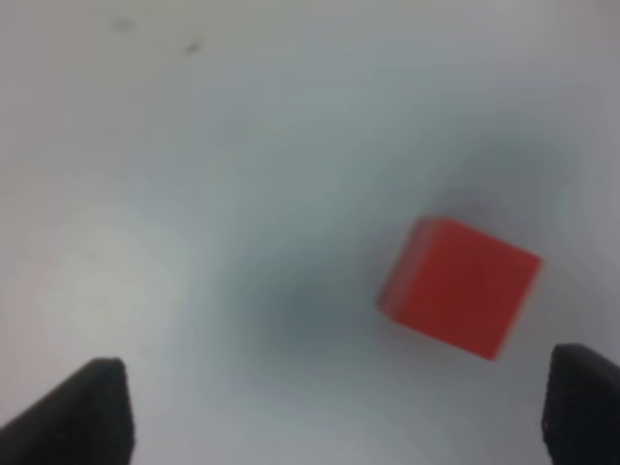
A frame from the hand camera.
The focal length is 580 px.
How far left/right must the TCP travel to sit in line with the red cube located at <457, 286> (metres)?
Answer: 0.050 m right
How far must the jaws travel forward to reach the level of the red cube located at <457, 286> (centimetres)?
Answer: 8.8 cm
